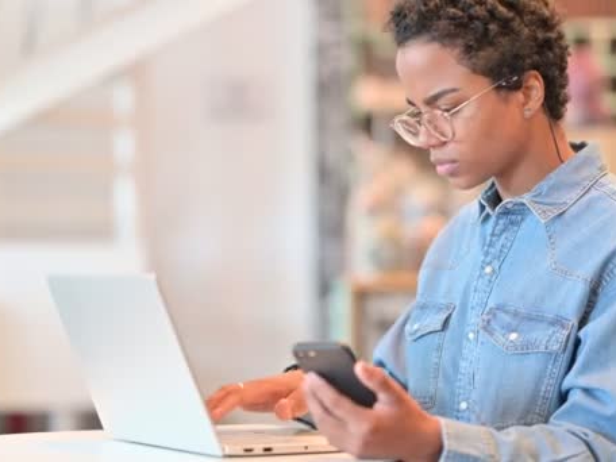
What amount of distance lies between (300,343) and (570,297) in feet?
1.18

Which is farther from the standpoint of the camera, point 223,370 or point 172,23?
point 223,370

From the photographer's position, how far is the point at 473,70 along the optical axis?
165cm

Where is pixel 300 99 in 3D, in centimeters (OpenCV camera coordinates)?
(-3, -62, 714)

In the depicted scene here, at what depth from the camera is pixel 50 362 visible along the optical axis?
18.1 ft

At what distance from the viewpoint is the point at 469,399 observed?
5.52 feet

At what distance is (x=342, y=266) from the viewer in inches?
277

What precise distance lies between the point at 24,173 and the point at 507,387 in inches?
217

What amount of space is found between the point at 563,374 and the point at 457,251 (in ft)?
1.00

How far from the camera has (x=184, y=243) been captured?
7.14 meters

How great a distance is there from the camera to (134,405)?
1694 mm

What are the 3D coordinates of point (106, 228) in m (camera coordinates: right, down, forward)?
(-0.91, -0.01, 6.85)

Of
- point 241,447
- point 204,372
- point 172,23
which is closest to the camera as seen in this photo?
point 241,447

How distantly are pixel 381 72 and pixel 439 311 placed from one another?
17.4 feet

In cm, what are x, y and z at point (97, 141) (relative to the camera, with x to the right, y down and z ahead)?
(-97, -42, 707)

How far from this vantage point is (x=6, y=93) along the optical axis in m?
5.62

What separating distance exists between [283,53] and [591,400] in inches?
227

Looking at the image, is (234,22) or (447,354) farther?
(234,22)

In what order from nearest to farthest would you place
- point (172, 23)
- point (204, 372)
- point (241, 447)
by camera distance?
point (241, 447) → point (172, 23) → point (204, 372)

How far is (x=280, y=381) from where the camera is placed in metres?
1.83

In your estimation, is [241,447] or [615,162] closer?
[241,447]

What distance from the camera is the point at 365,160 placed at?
6.73m

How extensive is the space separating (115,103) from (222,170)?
1.00m
